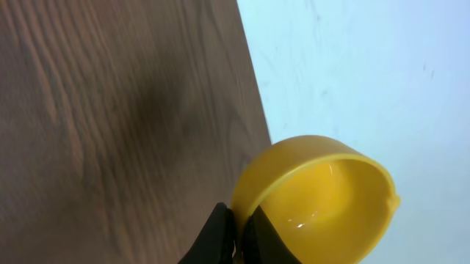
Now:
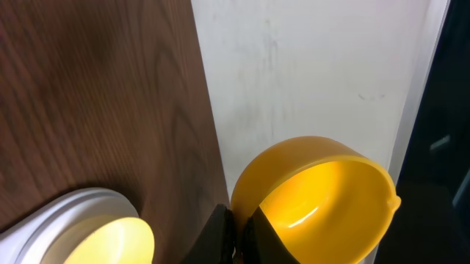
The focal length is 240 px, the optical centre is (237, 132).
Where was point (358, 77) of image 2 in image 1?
[439, 176]
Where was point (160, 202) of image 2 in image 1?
out of view
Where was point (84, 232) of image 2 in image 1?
out of view
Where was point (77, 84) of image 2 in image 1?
[185, 204]
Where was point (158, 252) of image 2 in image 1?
out of view
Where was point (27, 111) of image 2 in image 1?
[154, 233]
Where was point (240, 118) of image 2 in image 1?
hidden
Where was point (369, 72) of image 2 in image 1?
[451, 172]
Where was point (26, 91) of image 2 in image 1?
[155, 218]
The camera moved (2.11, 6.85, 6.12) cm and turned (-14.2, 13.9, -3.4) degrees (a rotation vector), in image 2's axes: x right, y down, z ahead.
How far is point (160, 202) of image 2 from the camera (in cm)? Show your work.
Match in image 1: out of view, so can't triangulate
Depth ≈ 42.8 cm
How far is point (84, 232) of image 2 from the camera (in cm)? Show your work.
Match in image 1: out of view, so can't triangulate
Depth ≈ 23.5 cm
